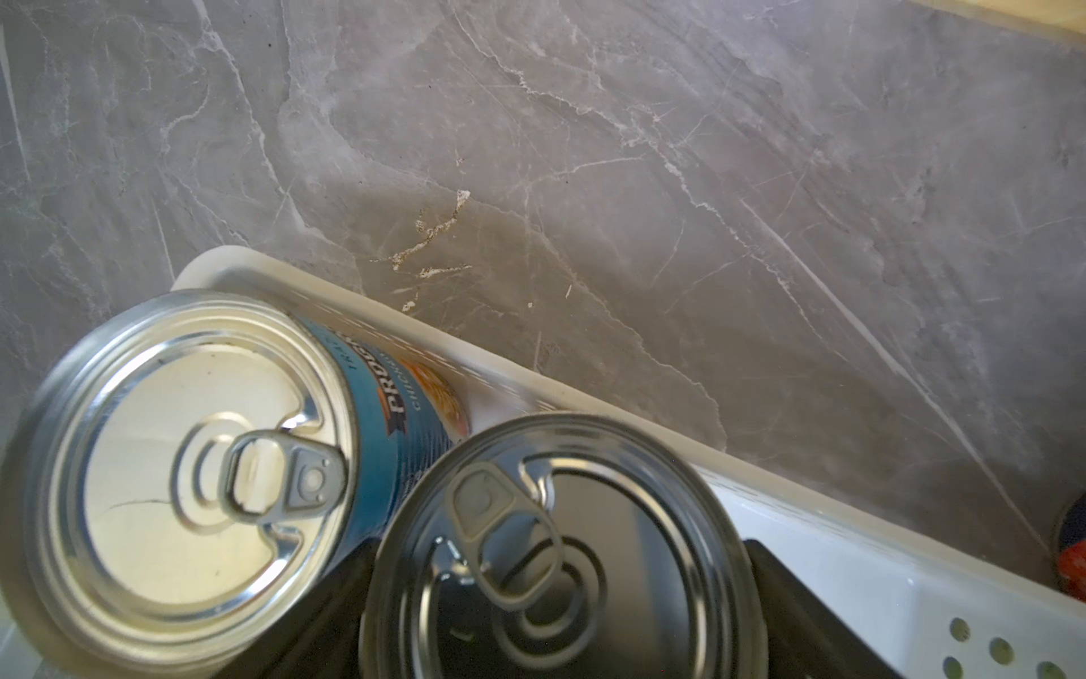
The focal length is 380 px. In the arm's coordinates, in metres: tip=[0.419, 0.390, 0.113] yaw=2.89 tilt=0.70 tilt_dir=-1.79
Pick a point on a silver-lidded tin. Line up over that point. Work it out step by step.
Silver-lidded tin: at (546, 559)
Spot straight below the gripper: (557, 560)
Error right in the image ≈ -0.002 m
Error up in the image ≈ 0.005 m
Image right, in the arm's axes = (cos(yaw), sin(yaw)) = (cos(2.89), sin(2.89)) = (-0.969, 0.249)
Image up, in the arm's axes = (-sin(yaw), cos(yaw)) = (-0.249, -0.969)
Move = error right × image right + error up × image up = -0.002 × (-0.969, 0.249) + 0.005 × (-0.249, -0.969) = (0.001, -0.005) m
New position = tip + move = (0.419, 0.390) + (0.001, -0.005) = (0.420, 0.385) m
Distance to move = √(0.001² + (-0.005)²) = 0.005 m
Already lined up (within 0.02 m)? 0.005 < 0.02, so yes
